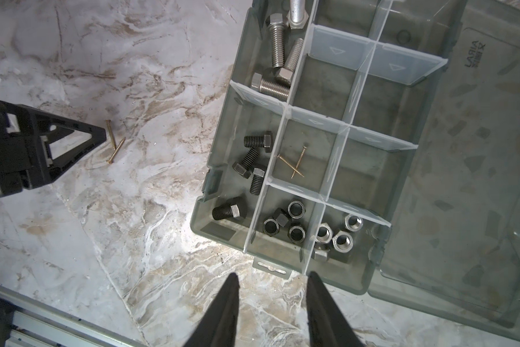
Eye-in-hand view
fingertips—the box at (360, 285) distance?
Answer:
0.160 m
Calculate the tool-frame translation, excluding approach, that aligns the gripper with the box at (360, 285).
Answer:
0.095 m right / 0.107 m down
